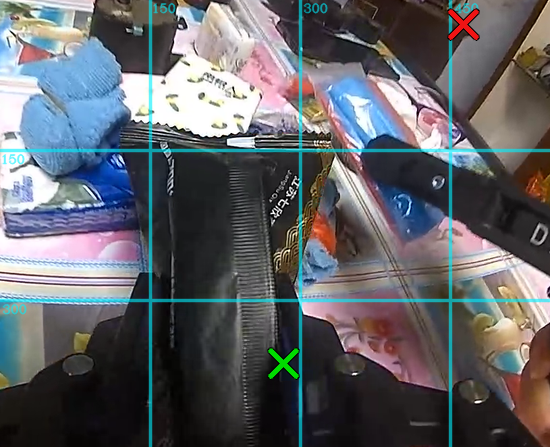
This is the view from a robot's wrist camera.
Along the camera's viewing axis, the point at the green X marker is 9 cm out.
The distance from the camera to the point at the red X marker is 158 cm.
